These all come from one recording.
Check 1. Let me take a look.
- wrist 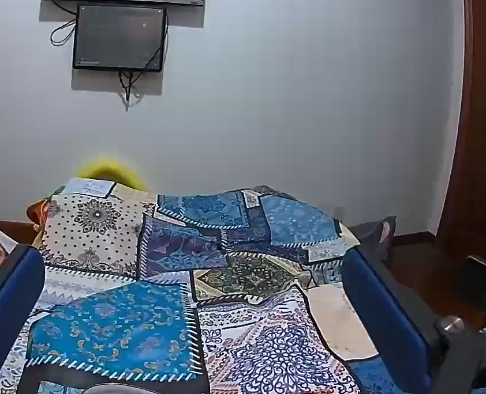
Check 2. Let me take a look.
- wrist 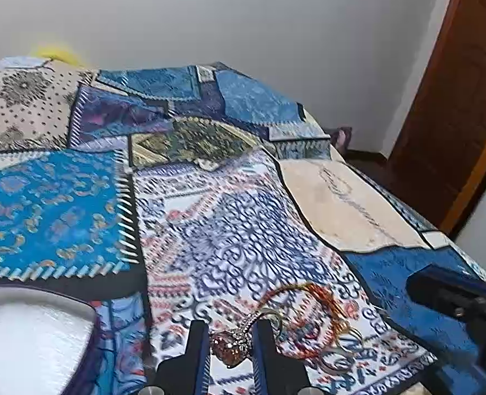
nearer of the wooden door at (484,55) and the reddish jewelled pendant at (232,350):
reddish jewelled pendant
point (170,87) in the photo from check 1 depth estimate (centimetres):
154
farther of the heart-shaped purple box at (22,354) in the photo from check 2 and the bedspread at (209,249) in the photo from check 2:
bedspread
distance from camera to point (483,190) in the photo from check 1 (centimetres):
180
